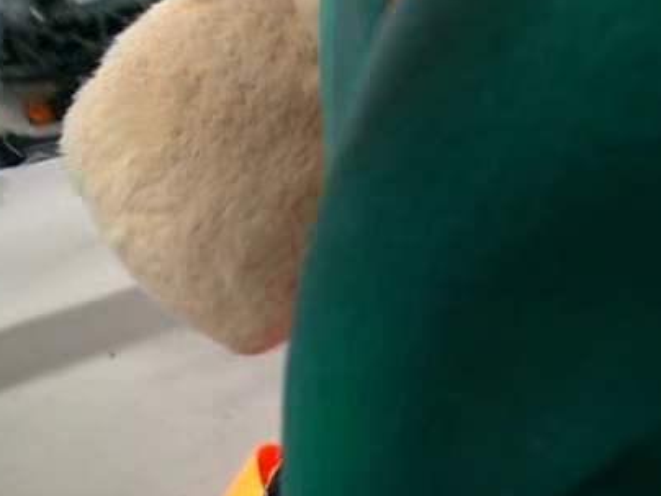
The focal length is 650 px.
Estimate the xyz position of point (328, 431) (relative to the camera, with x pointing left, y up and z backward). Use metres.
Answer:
(0.000, -0.018, -0.062)

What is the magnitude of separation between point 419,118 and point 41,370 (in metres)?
0.435

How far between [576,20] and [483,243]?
1.9 centimetres

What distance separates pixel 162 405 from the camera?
0.384 m

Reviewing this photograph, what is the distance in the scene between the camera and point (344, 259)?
60 mm

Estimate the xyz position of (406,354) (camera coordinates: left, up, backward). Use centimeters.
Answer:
(-0.7, -1.0, -5.9)

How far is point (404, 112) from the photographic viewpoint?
0.056 meters

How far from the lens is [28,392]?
41.5cm

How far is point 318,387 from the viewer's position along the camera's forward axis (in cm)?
6.3

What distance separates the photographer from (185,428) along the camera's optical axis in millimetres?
365

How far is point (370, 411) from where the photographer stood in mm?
60

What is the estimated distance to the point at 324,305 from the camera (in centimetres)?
6.2

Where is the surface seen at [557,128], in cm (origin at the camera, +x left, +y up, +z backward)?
(-1.9, 1.0, -5.3)

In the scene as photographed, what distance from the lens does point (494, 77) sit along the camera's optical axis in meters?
0.053

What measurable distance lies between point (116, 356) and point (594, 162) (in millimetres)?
421

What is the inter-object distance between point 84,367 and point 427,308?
41.4cm

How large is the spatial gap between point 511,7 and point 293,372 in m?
0.040
